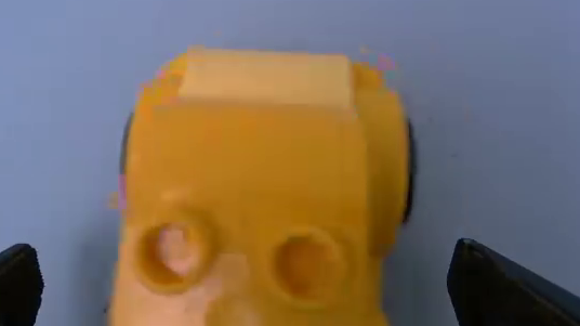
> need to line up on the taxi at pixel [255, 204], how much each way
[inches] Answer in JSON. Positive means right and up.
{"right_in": 0.1, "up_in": 1.1}
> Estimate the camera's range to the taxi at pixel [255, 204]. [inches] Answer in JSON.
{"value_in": 2.7}
